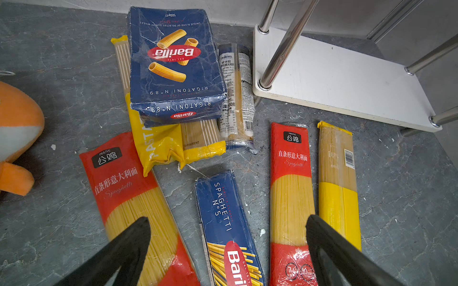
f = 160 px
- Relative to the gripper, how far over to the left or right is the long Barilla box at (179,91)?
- Left: 7.4cm.
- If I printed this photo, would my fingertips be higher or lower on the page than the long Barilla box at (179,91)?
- Lower.
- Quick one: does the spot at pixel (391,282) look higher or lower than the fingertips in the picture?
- Lower.
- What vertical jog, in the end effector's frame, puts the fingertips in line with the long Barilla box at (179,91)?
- Up: 3.3cm.
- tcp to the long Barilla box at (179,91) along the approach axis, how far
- Roughly 19.0cm.
